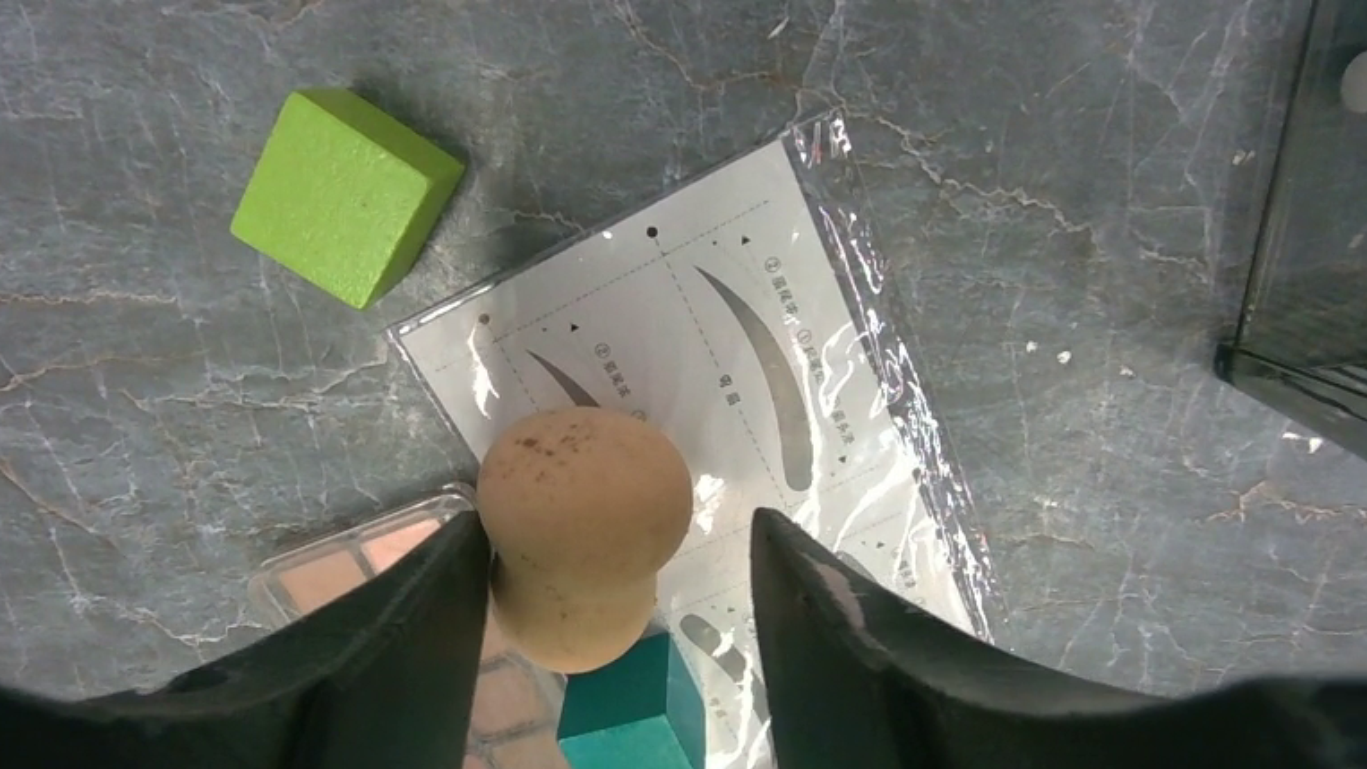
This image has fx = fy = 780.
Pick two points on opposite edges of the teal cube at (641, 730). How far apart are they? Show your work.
Actual size ~ 3.3 cm
Endpoints: (571, 766), (701, 701)
Size in pixels = sqrt((701 - 571)**2 + (766 - 701)**2) = 145 px
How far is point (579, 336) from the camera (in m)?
0.15
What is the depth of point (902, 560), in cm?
17.2
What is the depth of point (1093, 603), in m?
0.18
